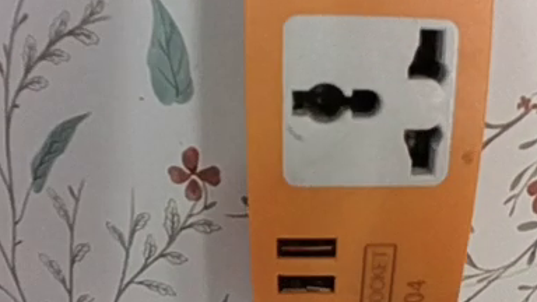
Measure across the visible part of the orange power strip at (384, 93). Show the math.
True size ≈ 4.8 cm
Edge pixels: (246, 93), (485, 93)
Apparent size = 485 - 246 = 239 px
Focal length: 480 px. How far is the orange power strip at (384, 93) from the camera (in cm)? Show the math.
Depth = focal length · true size / apparent size = 480 · 4.8 / 239 = 9.6 cm
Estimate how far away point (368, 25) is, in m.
0.088
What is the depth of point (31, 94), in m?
0.128
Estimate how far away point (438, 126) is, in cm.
9.3
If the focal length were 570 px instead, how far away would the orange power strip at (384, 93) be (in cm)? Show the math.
Depth = focal length · true size / apparent size = 570 · 4.8 / 239 = 11.4 cm
